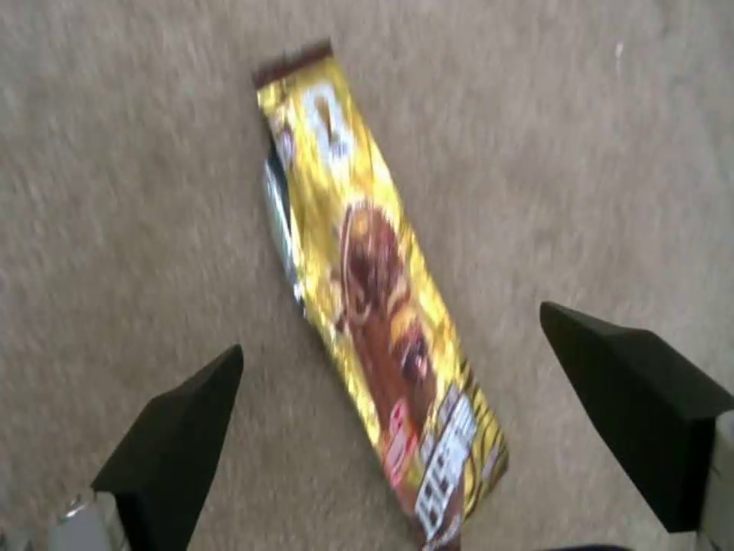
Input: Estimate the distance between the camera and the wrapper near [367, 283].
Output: 18.0 cm.
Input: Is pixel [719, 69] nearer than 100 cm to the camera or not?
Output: Yes.
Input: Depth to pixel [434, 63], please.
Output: 23.9 cm.
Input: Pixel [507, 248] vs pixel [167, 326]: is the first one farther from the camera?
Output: Yes.
